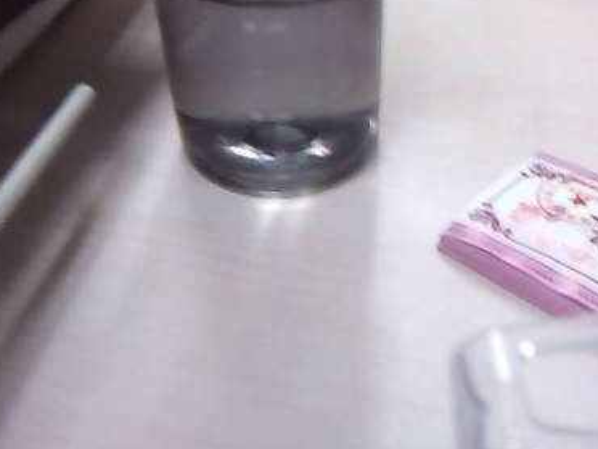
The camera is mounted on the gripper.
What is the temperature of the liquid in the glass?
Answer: The temperature of the liquid cannot be determined from the photo.
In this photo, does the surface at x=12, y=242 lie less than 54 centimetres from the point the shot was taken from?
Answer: yes
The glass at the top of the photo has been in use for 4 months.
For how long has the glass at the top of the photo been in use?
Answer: The glass has been in use for 4 months.
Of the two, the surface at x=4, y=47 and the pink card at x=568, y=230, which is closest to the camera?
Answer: pink card at x=568, y=230
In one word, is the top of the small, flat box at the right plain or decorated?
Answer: Decorated
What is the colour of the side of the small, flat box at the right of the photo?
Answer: The side of the small, flat box is pink.
